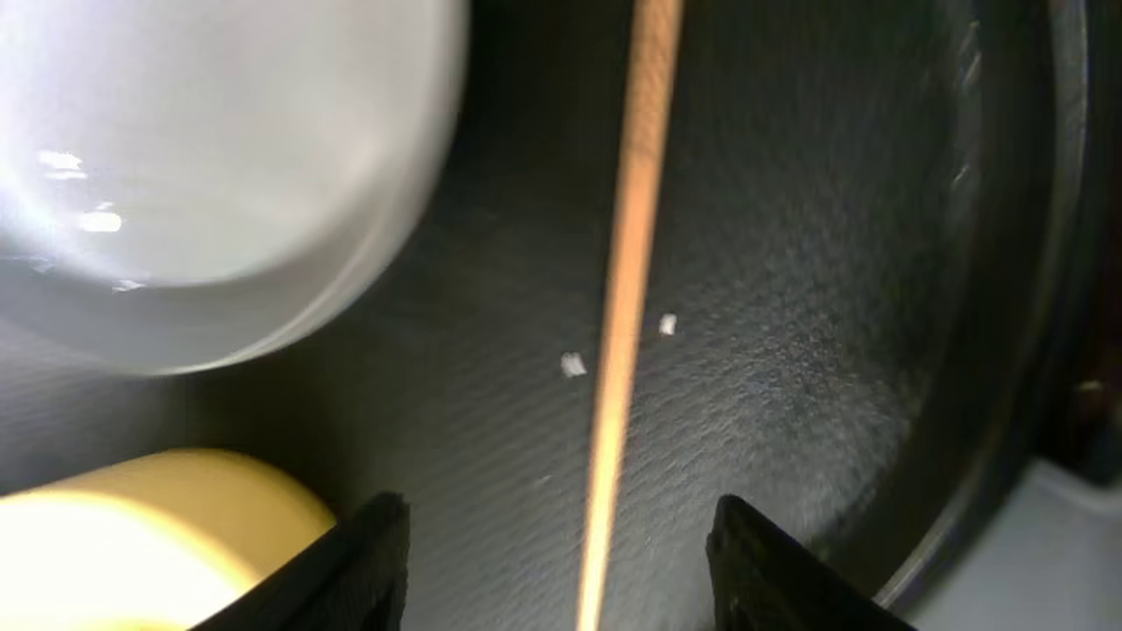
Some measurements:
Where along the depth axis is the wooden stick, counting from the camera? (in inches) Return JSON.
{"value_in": 5.3}

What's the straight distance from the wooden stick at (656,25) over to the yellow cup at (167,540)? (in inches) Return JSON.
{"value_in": 6.8}

